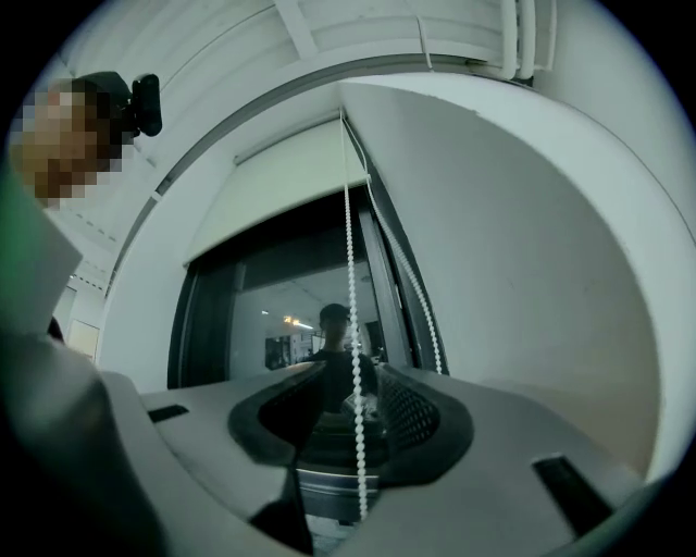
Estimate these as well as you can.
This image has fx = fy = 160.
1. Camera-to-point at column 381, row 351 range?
267 millimeters
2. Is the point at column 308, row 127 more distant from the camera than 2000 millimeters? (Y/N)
N
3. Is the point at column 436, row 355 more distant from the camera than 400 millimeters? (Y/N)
N
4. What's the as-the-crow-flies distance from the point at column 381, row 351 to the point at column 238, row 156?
1388 millimeters
